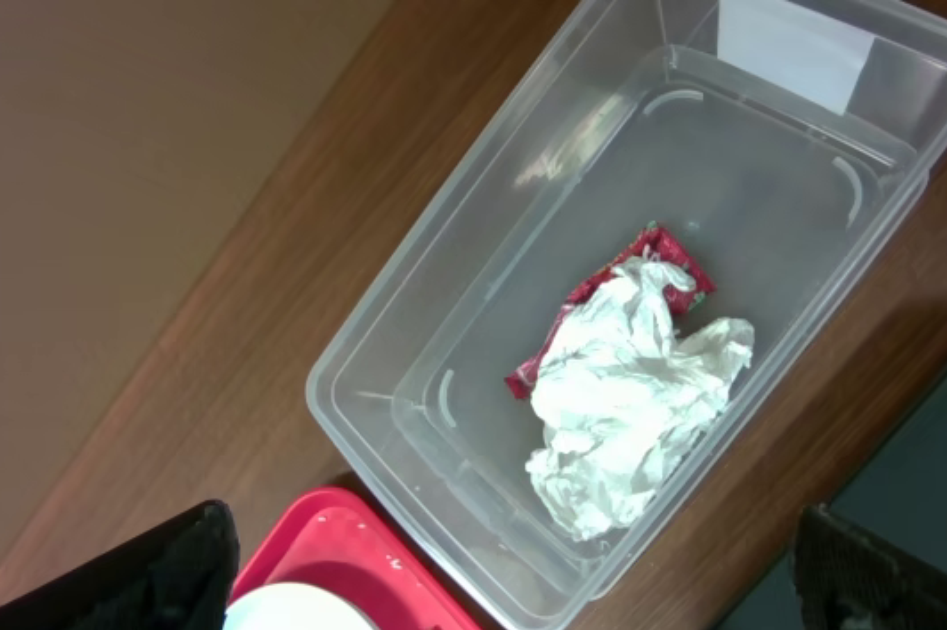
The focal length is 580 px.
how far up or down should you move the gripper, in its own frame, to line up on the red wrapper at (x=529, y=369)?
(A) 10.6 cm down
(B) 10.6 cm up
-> A
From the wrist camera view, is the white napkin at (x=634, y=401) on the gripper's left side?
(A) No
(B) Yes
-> A
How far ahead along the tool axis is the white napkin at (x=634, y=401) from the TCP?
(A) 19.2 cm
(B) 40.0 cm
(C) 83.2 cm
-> A
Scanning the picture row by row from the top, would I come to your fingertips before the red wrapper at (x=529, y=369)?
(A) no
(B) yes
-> A
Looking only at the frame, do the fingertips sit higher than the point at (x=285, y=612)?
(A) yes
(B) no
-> A
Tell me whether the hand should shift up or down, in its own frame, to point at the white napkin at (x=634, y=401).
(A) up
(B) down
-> B
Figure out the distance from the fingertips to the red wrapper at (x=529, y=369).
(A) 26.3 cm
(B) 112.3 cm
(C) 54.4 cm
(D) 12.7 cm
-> A
